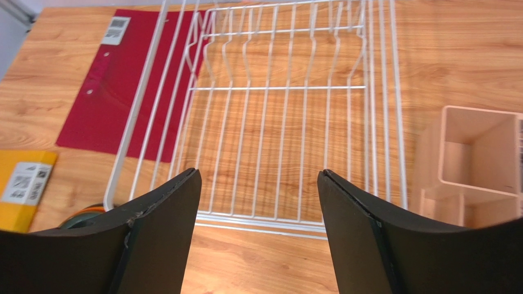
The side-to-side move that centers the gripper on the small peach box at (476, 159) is 26.4 centimeters right.
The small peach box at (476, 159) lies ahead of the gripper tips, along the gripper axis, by 10.6 centimeters.
